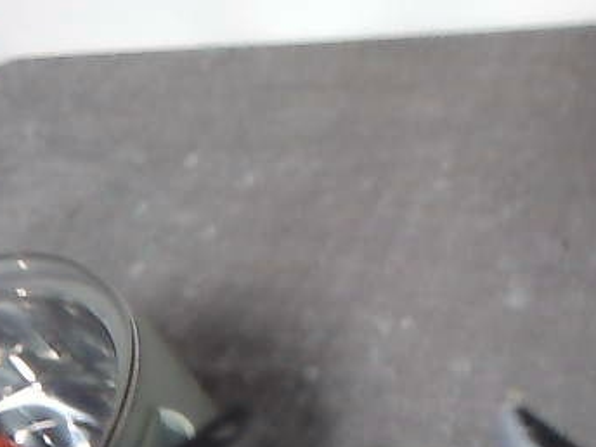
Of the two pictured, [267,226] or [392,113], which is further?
[392,113]

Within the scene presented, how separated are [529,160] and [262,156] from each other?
0.245 metres

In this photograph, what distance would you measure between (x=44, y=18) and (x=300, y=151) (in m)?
0.458

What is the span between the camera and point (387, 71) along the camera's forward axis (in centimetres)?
75.9

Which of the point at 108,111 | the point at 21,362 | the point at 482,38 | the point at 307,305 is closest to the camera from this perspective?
the point at 21,362

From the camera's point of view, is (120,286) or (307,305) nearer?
(307,305)

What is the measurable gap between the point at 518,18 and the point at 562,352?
1.299ft

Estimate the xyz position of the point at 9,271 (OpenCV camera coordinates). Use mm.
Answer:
(-163, 28, 466)

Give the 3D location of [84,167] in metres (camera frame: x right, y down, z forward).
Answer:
(-0.211, -0.055, 0.810)

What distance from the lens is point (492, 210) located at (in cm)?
57.1

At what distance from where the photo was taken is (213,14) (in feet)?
2.926

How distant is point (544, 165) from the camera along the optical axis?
587 mm

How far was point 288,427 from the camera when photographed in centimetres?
48.9

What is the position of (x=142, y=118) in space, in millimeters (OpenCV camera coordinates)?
(-160, -108, 845)

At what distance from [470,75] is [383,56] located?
0.107 meters

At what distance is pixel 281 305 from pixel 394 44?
13.63 inches

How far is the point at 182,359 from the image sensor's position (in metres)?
0.565

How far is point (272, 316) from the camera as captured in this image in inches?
22.31

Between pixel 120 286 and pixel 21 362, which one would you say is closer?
pixel 21 362

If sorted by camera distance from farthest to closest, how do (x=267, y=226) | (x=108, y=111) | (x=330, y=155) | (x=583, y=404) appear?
(x=108, y=111) > (x=330, y=155) > (x=267, y=226) > (x=583, y=404)

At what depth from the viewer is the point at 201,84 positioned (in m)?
0.860

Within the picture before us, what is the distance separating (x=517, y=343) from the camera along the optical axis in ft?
1.564

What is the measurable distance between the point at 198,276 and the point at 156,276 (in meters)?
0.039
